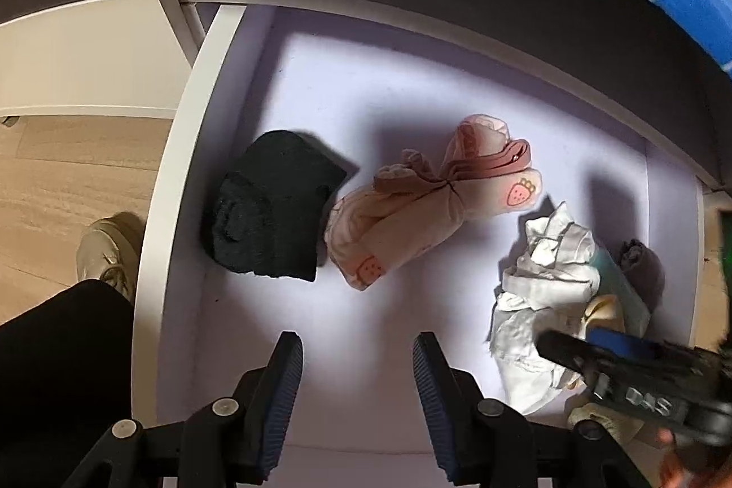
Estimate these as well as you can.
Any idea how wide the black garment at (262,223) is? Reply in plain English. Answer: The black garment at (262,223) is approximately 2.7 inches in width.
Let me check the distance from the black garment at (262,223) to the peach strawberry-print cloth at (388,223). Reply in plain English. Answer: Straight-line distance, the black garment at (262,223) to the peach strawberry-print cloth at (388,223): 3.0 inches.
